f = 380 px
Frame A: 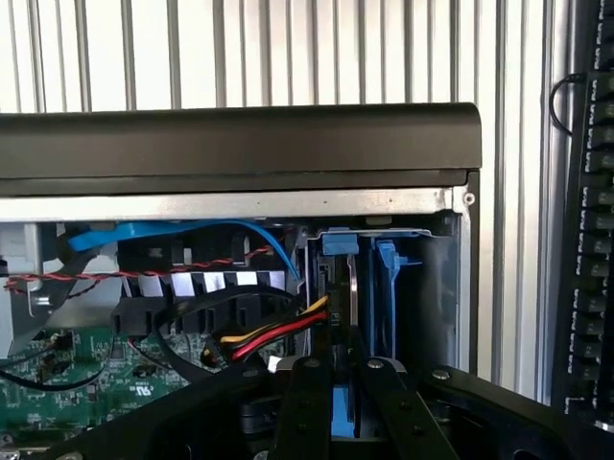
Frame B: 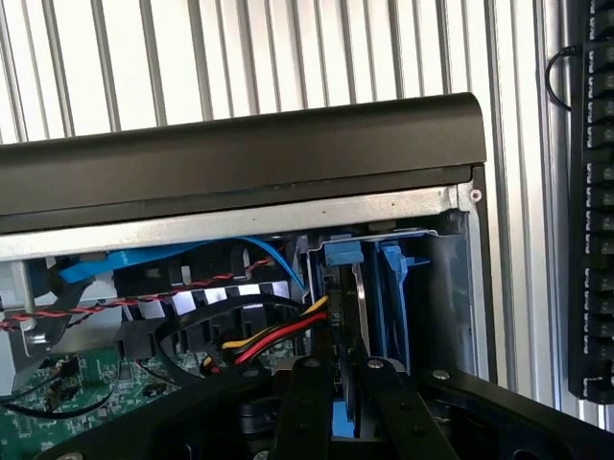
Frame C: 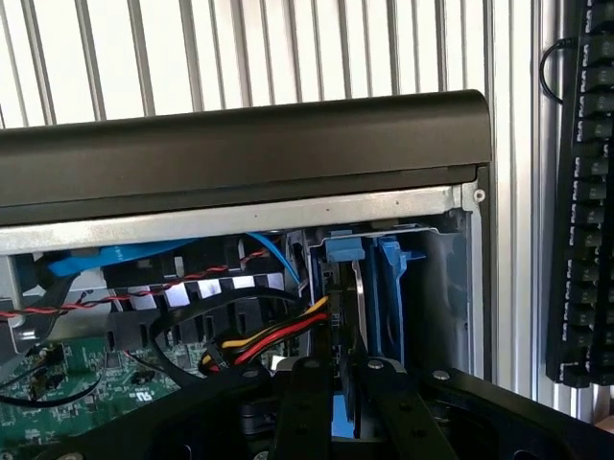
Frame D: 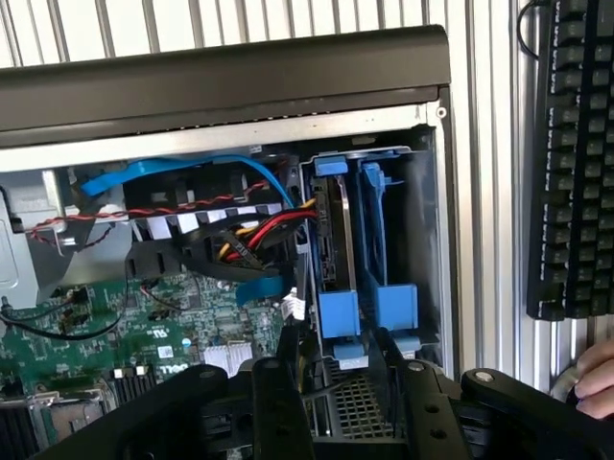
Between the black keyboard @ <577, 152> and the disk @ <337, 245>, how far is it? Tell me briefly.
approx 26.6 cm
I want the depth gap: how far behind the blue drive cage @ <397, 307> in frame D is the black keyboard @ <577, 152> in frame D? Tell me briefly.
About 11.8 cm.
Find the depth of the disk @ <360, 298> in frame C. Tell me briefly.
Depth: 17.9 cm.
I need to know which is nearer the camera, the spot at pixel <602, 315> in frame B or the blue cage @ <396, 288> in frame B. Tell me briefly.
The blue cage @ <396, 288> in frame B, it seems.
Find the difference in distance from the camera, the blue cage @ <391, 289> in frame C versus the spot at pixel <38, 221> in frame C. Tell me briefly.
Around 5.8 cm, I think.
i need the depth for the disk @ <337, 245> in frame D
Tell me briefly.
About 21.3 cm.
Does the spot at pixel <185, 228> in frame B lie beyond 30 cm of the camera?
no
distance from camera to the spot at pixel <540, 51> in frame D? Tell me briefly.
Approximately 33.9 cm.
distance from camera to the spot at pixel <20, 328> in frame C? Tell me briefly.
About 16.2 cm from the camera.
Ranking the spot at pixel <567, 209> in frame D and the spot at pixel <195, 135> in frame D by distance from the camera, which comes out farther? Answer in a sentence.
The spot at pixel <567, 209> in frame D is more distant.
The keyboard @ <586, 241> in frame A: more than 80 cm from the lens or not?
no
